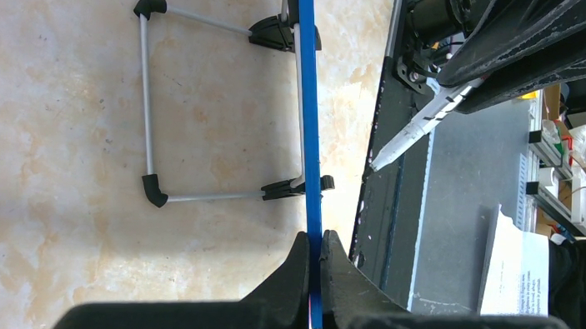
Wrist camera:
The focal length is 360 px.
distance left right from fingers to the marker at (448, 97), in mm? Tell me briefly. 58 mm to the right, roughly.
What is the remaining forward travel for the fingers to reach the marker at (448, 97), in mm? Tell me briefly. Approx. 55 mm.
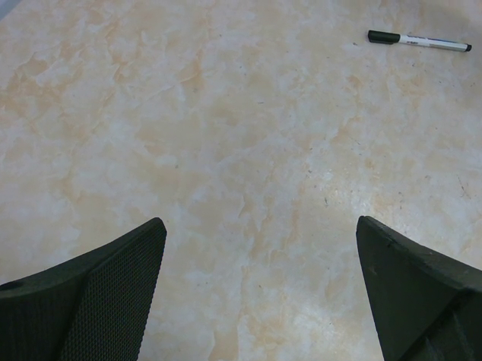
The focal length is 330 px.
distance left right from fingers to the marker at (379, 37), in mm? Tell me briefly. 158 mm to the right, roughly.
What is the remaining forward travel for the fingers to reach the marker, in mm? Tell me briefly. Approx. 348 mm.
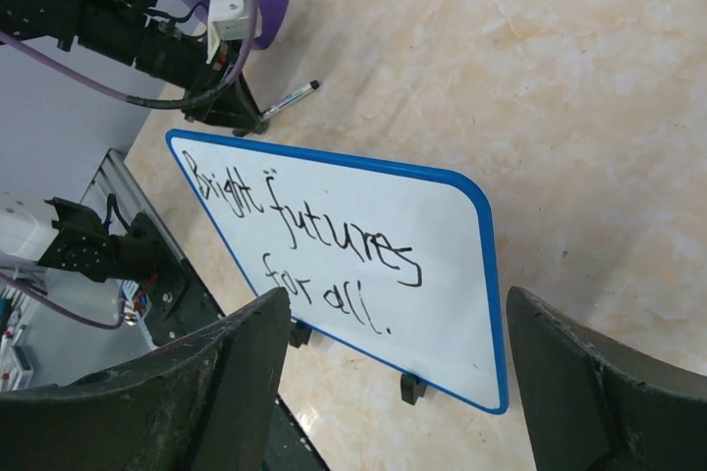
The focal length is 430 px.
distance left right from fingers to the board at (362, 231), in mm? Tell me briefly. 26 mm to the left, roughly.
What is the remaining forward travel for the fingers to reach the board, in mm? Tell me briefly. Approx. 97 mm.
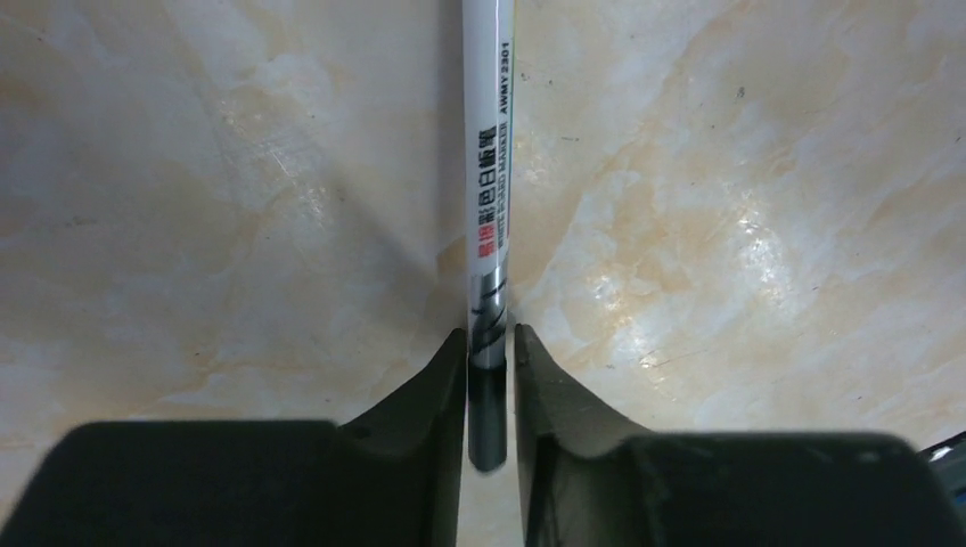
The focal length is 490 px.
distance left right from fingers to the marker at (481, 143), in mm? Tell me briefly. 2 mm to the left, roughly.
What is the remaining forward travel for the fingers to reach the marker, in mm? Tell me briefly. Approx. 10 mm.
